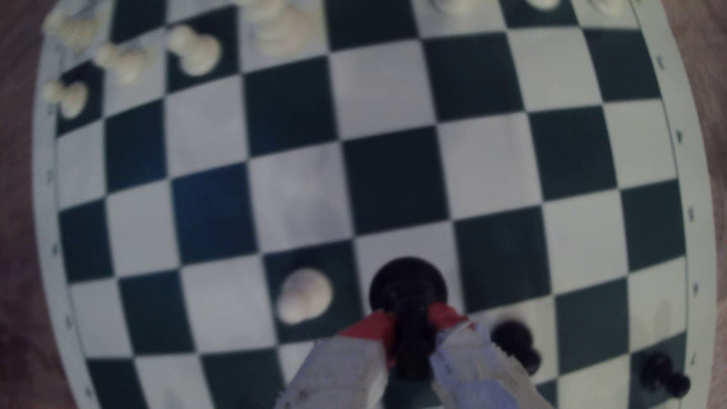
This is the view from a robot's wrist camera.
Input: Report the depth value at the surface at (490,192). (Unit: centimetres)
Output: 17.5
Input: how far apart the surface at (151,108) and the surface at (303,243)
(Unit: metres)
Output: 0.092
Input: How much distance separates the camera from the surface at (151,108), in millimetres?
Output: 178
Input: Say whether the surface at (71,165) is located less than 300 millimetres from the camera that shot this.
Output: Yes.
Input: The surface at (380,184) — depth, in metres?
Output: 0.176
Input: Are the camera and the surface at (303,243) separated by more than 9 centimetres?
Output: Yes.
